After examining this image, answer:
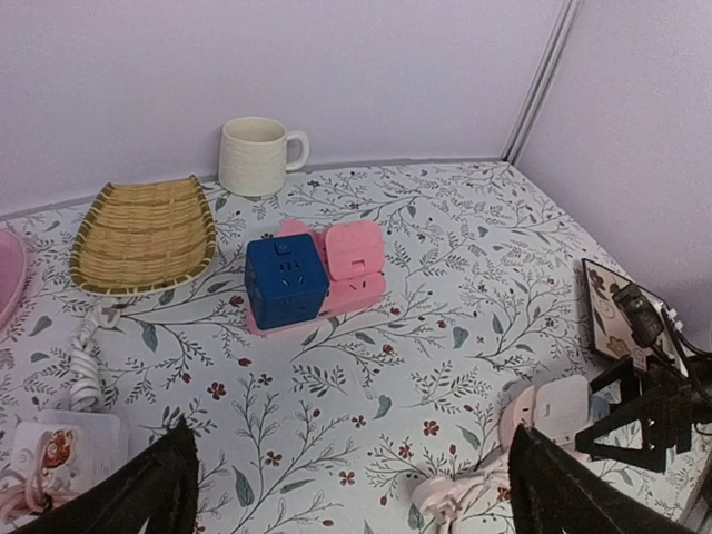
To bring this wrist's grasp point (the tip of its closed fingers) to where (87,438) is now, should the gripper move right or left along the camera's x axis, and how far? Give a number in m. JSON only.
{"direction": "left", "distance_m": 0.166}

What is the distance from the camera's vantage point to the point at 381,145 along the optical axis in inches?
26.47

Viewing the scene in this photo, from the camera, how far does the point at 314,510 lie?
0.829 feet

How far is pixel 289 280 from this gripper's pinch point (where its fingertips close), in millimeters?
221

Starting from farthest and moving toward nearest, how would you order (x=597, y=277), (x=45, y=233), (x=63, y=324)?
(x=597, y=277) → (x=45, y=233) → (x=63, y=324)

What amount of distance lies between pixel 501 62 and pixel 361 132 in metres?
0.330

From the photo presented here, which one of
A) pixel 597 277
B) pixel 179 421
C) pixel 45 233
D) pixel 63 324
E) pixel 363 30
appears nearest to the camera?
pixel 179 421

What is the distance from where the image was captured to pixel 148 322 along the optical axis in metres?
0.341

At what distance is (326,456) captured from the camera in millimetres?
288

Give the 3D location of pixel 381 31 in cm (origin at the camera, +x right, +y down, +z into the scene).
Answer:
(4.4, -35.3, 50.9)

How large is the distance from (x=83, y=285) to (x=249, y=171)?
0.852 ft

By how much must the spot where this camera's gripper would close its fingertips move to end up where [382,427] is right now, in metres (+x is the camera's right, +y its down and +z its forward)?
(0.026, 0.097, 0.224)

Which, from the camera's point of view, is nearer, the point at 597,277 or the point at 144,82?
the point at 144,82

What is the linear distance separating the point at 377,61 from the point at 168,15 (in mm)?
325

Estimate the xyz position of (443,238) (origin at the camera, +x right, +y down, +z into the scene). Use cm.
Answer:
(13.1, -3.3, 53.7)

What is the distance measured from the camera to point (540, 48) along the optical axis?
0.657 meters

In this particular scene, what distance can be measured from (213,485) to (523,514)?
25.5 centimetres

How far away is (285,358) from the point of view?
0.350 metres

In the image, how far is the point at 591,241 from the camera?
0.641 meters

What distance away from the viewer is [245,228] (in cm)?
46.9

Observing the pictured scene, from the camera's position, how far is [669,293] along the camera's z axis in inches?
21.93

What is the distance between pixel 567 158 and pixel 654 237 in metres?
0.261

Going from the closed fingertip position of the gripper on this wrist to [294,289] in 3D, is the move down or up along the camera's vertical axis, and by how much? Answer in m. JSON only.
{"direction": "up", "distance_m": 0.029}

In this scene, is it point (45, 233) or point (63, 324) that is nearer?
point (63, 324)

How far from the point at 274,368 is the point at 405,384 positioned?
0.127 m

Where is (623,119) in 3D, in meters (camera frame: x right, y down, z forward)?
(0.536, -0.281, 0.583)

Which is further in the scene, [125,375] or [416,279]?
[416,279]
